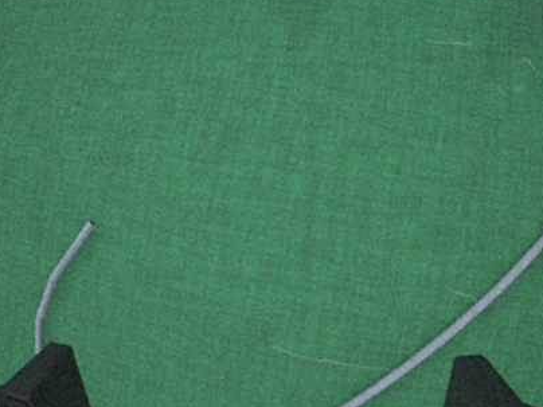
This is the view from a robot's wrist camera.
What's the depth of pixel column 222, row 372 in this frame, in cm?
Approximately 19.9 centimeters.

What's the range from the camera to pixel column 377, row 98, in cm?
Approximately 19.5 centimeters.

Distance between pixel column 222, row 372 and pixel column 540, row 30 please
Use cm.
Approximately 24.5 centimeters.

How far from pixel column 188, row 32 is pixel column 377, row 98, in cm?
Approximately 10.8 centimeters.

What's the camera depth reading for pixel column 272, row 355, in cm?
Approximately 19.5 centimeters.

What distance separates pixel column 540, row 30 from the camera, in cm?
Approximately 18.0 centimeters.

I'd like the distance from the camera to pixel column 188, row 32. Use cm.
Approximately 21.6 centimeters.

